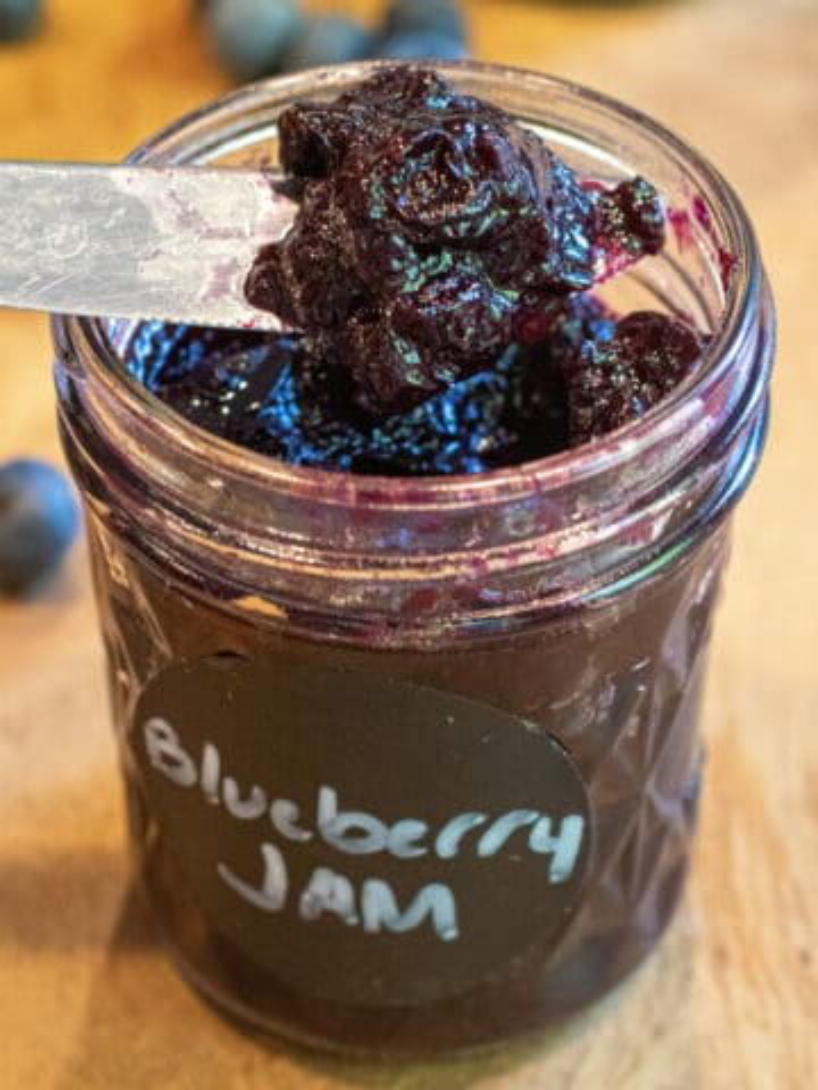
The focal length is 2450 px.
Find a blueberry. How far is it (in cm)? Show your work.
Location: (328, 44)
Edges: (282, 57), (369, 35)
Size in pixels = sqrt((369 - 282)^2 + (57 - 35)^2) = 90 px
Real size ≈ 1.5 cm
Depth = focal length * real size / size in pixels = 2450 * 1.5 / 90 = 40.8 cm
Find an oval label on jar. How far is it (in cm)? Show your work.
Location: (362, 825)
Edges: (130, 743), (576, 902)
Size in pixels = sqrt((576 - 130)^2 + (902 - 743)^2) = 473 px
Real size ≈ 4.9 cm
Depth = focal length * real size / size in pixels = 2450 * 4.9 / 473 = 25.4 cm
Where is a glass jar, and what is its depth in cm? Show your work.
Location: (423, 650)
Edges: (321, 1045), (566, 85)
Size in pixels = sqrt((566 - 321)^2 + (1045 - 85)^2) = 991 px
Real size ≈ 10.1 cm
Depth = focal length * real size / size in pixels = 2450 * 10.1 / 991 = 25.0 cm
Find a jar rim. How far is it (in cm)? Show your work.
Location: (491, 478)
Edges: (89, 341), (757, 300)
Size in pixels = sqrt((757 - 89)^2 + (341 - 300)^2) = 669 px
Real size ≈ 6.3 cm
Depth = focal length * real size / size in pixels = 2450 * 6.3 / 669 = 23.1 cm
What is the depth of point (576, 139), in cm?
27.4
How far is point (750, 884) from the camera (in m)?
0.305
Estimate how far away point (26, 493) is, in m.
0.334
